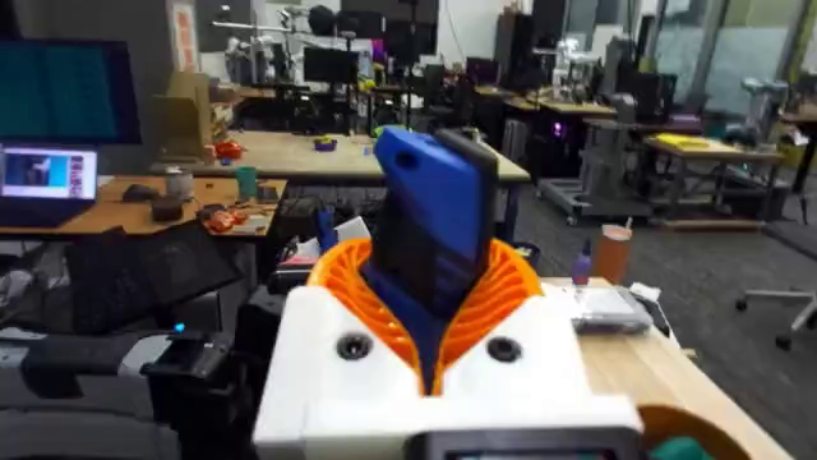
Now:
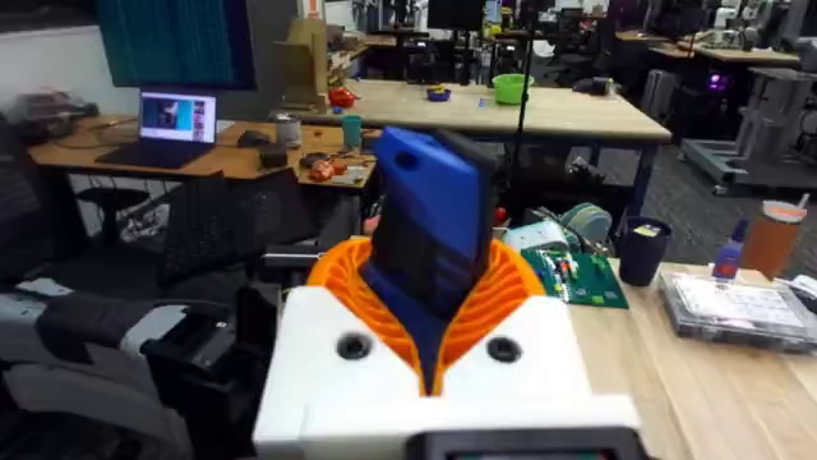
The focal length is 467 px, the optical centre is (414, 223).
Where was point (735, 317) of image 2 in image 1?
[590, 311]
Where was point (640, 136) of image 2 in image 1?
[506, 177]
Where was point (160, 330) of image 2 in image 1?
[153, 355]
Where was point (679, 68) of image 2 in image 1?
[529, 119]
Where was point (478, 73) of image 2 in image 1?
[356, 123]
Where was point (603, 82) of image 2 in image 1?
[470, 132]
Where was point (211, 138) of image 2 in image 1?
[91, 194]
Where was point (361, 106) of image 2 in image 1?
[250, 157]
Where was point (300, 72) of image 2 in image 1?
[184, 124]
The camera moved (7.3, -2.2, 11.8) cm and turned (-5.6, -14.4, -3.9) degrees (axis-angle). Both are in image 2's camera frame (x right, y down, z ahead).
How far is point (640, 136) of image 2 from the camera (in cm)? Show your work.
Same point in image 1: (506, 177)
Lens distortion: small
Without the rotation = (506, 177) rotated by (5.6, 14.4, 3.9) degrees = (645, 135)
Parallax in x = 645 - 640 = 5 px, too small to triangulate
Estimated depth ~ 210.6 cm
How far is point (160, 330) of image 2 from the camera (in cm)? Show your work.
Same point in image 1: (153, 355)
Lens distortion: small
Without the rotation = (153, 355) rotated by (5.6, 14.4, 3.9) degrees = (288, 284)
Parallax in x = 288 - 160 = 128 px
Pixels from centre = 288 - 414 = -126 px
Depth = (focal length * move right - pixels from centre * move ahead) / parallax = (467 * 7.3 - (-126) * 11.8) / 128 = (3409.1 - (-1486.8)) / 128 = 4895.9 / 128 = 38.2 cm
